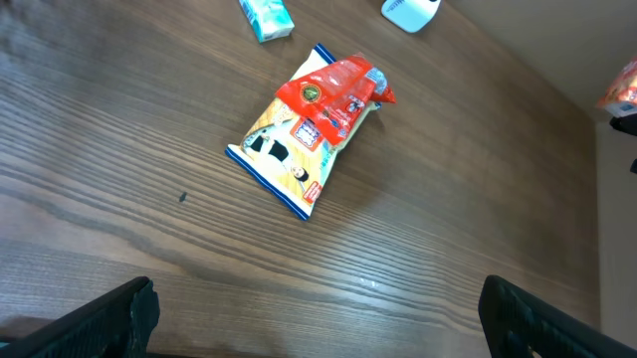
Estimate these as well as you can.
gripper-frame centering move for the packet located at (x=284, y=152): 4.5 centimetres left / 7.8 centimetres down
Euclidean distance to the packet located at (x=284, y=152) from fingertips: 32.6 centimetres
